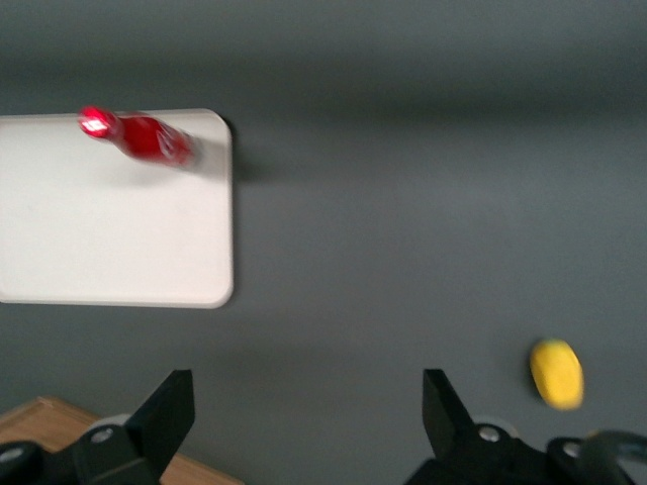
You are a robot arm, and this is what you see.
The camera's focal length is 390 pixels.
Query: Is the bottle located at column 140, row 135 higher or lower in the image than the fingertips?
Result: Higher
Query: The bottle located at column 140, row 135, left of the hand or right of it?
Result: Left
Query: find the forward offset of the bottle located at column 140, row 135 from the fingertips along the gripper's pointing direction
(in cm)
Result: 25.2 cm
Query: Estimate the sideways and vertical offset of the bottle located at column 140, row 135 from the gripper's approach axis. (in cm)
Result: 18.1 cm to the left; 13.0 cm up
